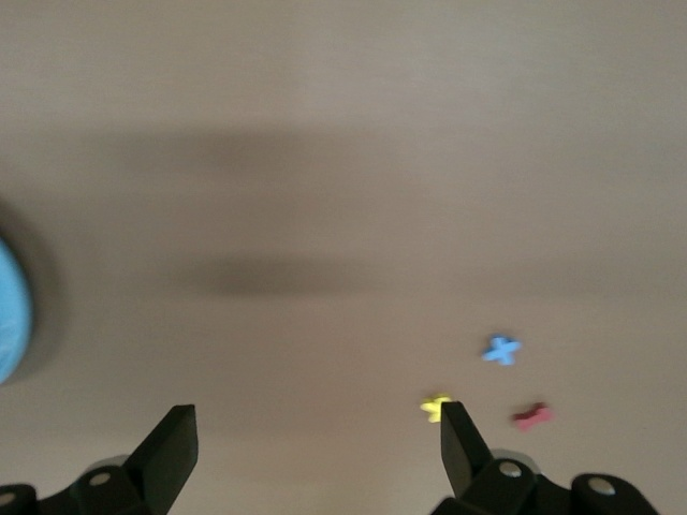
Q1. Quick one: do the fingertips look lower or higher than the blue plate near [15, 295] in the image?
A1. In the image, the fingertips appear lower than the blue plate near [15, 295].

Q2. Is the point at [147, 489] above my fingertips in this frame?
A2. No.

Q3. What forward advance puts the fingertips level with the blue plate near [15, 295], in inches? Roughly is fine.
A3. Estimated 6 inches.

